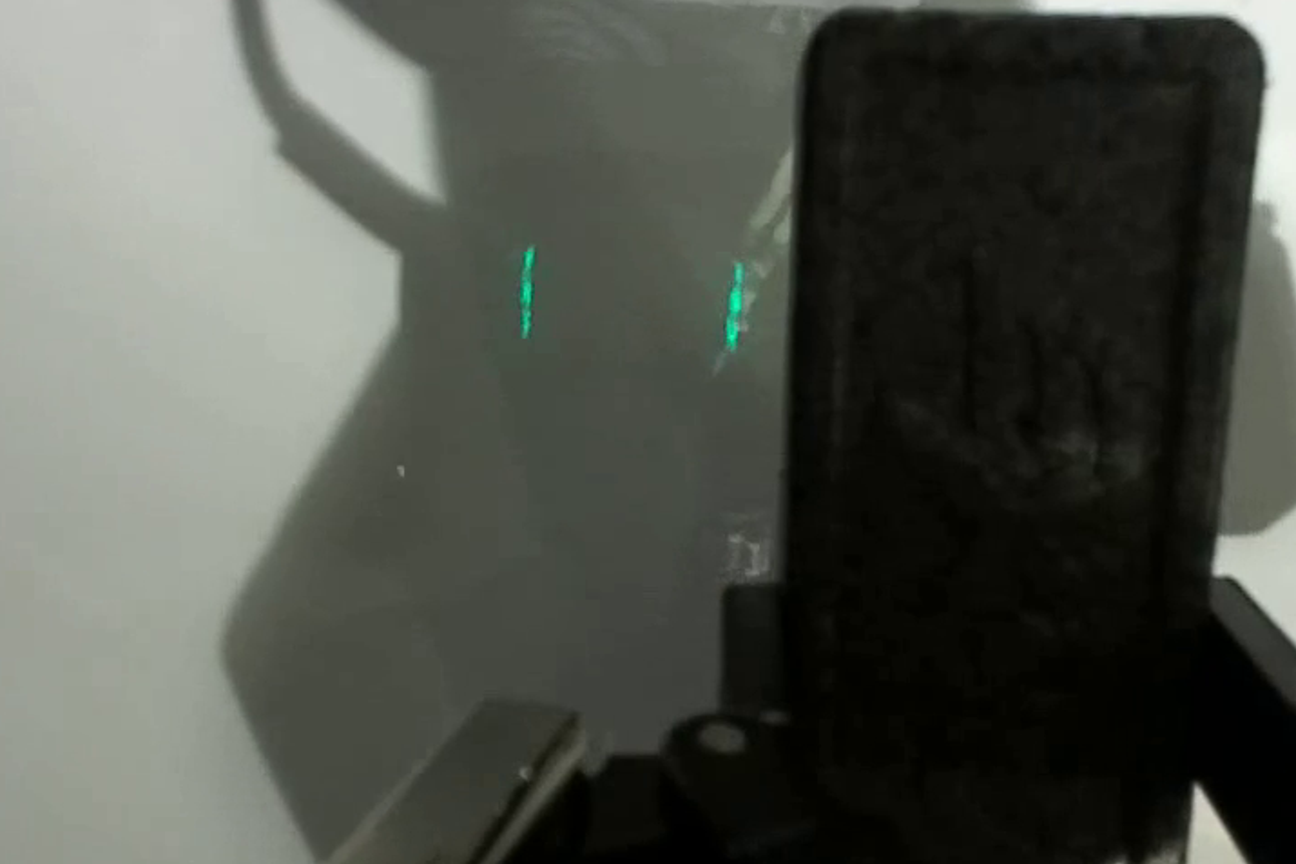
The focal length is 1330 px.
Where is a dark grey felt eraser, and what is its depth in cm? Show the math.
Position in the image: (1028, 144)
Endpoints: (789, 442), (1219, 475)
Span in the image = sqrt((1219 - 789)^2 + (475 - 442)^2) = 431 px
Real span: about 4.9 cm
Depth = focal length * real span / span in the image = 1330 * 4.9 / 431 = 15.1 cm
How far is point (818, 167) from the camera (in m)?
0.147
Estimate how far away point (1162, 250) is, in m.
0.148
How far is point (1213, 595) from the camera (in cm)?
15.7
